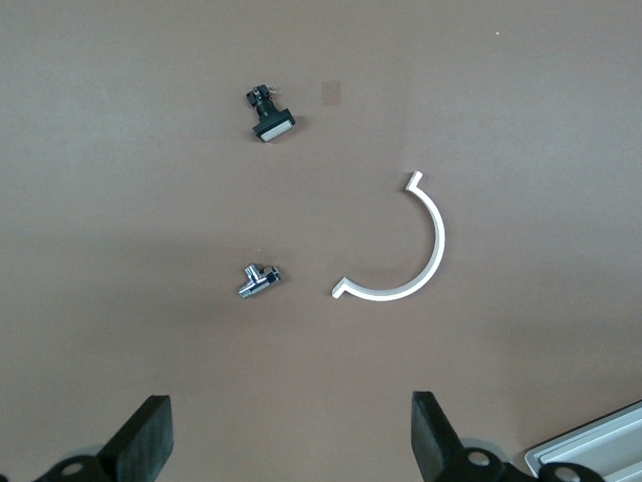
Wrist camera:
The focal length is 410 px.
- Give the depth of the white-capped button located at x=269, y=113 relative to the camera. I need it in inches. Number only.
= 20.0
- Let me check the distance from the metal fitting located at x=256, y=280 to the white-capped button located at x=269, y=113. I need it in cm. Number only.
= 21.3
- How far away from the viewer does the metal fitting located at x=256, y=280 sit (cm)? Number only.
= 53.7
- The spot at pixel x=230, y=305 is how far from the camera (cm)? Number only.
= 56.3
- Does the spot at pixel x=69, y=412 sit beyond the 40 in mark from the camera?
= Nope.
